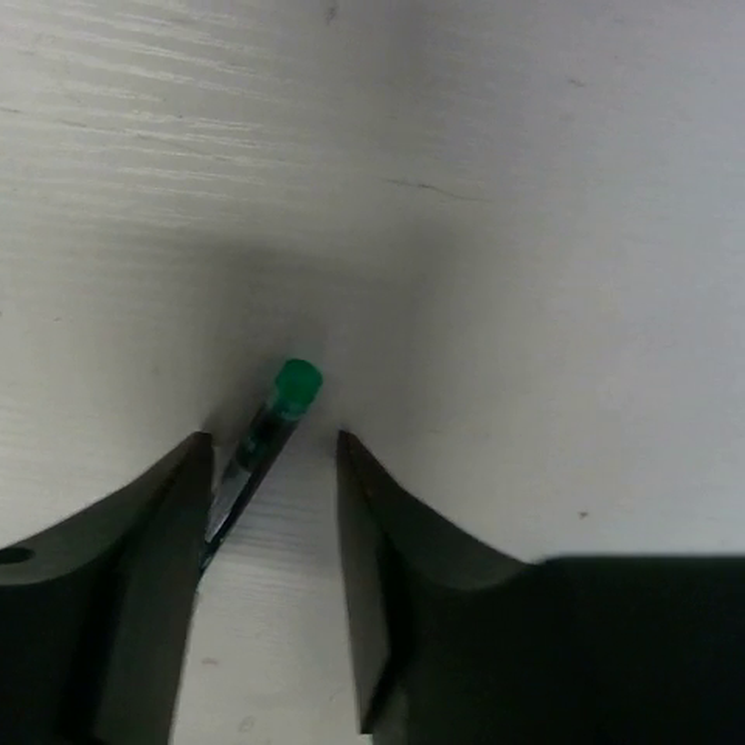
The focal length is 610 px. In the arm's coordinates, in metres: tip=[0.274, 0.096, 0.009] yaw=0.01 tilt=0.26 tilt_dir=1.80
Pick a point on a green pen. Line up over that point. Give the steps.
Green pen: at (267, 427)
Spot straight below the gripper: (272, 449)
Gap right in the image ~ 0.000 m
Gap up in the image ~ 0.012 m
Image right, in the arm's axes = (cos(yaw), sin(yaw)) = (cos(0.01), sin(0.01)) = (1.000, 0.010)
Image up, in the arm's axes = (-sin(yaw), cos(yaw)) = (-0.010, 1.000)
Move = gap right * image right + gap up * image up = 0.000 * (1.000, 0.010) + 0.012 * (-0.010, 1.000) = (0.000, 0.012) m
New position = tip + move = (0.274, 0.096) + (0.000, 0.012) = (0.274, 0.108) m
Length of the move = sqrt(0.000**2 + 0.012**2) = 0.012 m
Lined up before moving (within 0.02 m)? 0.012 < 0.02, so yes
